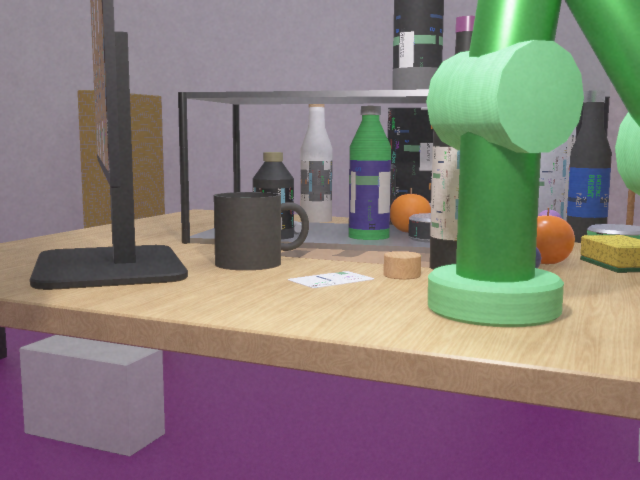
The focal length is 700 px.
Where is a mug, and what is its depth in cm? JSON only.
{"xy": [252, 230], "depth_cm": 84.6}
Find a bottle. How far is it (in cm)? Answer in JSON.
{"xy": [369, 179], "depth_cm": 103.0}
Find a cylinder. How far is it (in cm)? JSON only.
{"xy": [402, 265], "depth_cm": 80.0}
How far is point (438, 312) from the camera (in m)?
0.64
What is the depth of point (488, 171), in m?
0.61
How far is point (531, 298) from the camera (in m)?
0.60
